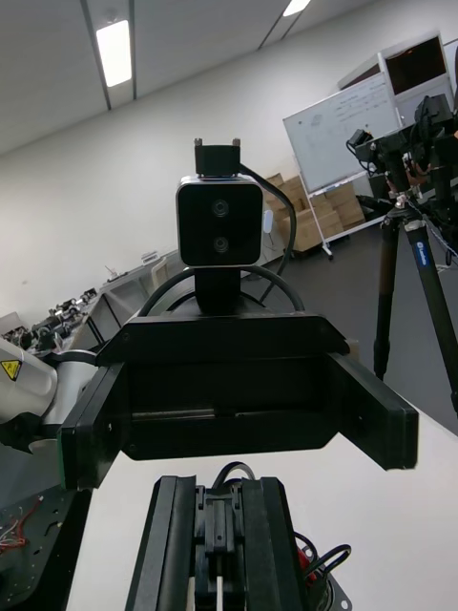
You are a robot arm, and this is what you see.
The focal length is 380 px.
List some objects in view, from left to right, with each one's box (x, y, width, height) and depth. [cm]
- ceiling light: [96, 20, 36, 67], 341.8 cm
- brown cardboard box: [274, 207, 15, 16], 491.1 cm
- brown cardboard box: [279, 210, 43, 42], 467.0 cm
- whiteboard: [283, 74, 118, 119], 416.3 cm
- ceiling light: [283, 0, 28, 17], 421.0 cm
- brown cardboard box: [284, 176, 19, 15], 463.9 cm
- brown cardboard box: [311, 194, 17, 11], 460.9 cm
- brown cardboard box: [312, 200, 22, 18], 463.2 cm
- brown cardboard box: [319, 211, 25, 27], 467.5 cm
- brown cardboard box: [325, 183, 30, 22], 470.4 cm
- brown cardboard box: [334, 198, 30, 29], 475.2 cm
- black tripod: [374, 197, 84, 216], 89.3 cm

